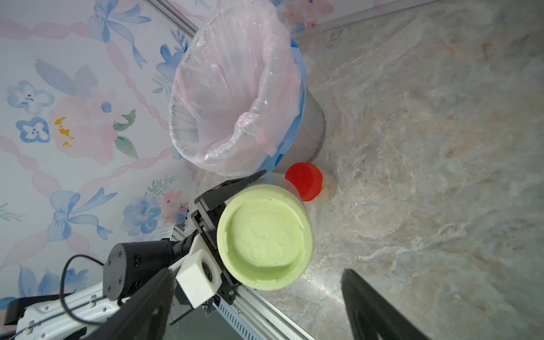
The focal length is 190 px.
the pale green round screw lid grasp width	76 millimeters
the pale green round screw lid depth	154 millimeters
